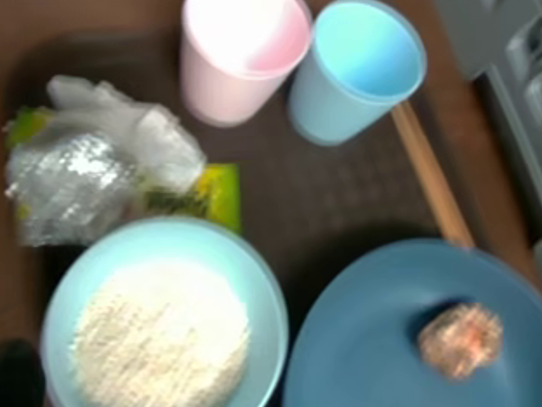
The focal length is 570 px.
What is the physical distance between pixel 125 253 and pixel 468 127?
29.8cm

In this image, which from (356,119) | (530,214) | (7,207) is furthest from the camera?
(530,214)

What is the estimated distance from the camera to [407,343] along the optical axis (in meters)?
0.374

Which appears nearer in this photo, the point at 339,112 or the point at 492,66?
the point at 339,112

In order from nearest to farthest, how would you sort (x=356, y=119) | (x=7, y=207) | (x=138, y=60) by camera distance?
1. (x=7, y=207)
2. (x=356, y=119)
3. (x=138, y=60)

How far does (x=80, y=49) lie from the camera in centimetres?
38.6

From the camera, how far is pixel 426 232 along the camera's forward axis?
1.348 ft

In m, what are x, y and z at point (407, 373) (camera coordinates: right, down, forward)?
(0.089, 0.110, 0.367)

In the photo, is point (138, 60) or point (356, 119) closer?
point (356, 119)

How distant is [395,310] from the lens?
14.86 inches

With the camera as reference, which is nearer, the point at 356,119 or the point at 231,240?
the point at 231,240

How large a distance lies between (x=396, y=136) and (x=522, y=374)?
19.1 cm

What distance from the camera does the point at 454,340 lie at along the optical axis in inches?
14.17

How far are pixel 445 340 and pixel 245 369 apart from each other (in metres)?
0.133

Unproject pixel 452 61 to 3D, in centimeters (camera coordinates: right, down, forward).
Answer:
(16.1, -12.5, 48.1)

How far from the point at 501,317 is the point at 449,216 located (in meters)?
0.082

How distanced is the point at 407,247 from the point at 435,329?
0.056 metres

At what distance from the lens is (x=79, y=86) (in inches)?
13.76

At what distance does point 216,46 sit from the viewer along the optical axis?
0.382 m

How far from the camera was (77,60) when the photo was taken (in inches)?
15.04

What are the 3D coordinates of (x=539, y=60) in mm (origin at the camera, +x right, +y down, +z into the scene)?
(204, -109, 409)

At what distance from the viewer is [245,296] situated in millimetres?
319
